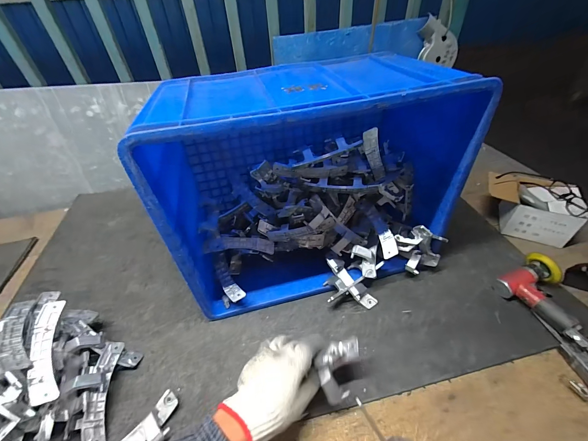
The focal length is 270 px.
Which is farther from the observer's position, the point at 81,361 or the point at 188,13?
the point at 188,13

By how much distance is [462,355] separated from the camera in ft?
1.590

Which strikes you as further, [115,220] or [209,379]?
[115,220]

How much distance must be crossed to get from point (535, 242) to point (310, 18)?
891 mm

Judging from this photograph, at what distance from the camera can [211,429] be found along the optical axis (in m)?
0.315

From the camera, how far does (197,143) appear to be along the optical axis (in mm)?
609

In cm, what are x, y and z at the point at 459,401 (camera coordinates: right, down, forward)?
(27.1, 29.6, 43.7)

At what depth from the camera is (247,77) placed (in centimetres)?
51.9

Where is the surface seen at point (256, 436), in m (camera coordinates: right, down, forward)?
(-0.044, 0.254, 0.316)

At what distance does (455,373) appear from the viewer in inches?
18.11

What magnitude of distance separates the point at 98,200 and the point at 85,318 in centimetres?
54.6

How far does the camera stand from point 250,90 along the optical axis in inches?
18.33

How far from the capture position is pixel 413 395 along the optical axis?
0.445 m

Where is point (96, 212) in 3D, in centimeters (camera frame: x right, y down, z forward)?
(-64.3, -2.4, 87.4)

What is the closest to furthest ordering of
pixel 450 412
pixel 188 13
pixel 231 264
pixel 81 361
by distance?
pixel 450 412, pixel 81 361, pixel 231 264, pixel 188 13

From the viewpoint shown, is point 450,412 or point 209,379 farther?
point 209,379

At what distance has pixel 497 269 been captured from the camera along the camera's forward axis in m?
0.623

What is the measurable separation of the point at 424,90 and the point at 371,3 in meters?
0.671

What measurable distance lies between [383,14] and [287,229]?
0.761 meters

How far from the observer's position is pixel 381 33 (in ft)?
2.771

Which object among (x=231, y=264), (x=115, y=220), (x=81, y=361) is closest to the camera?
(x=81, y=361)

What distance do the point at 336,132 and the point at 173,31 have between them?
662 mm

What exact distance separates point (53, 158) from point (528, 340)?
1326mm
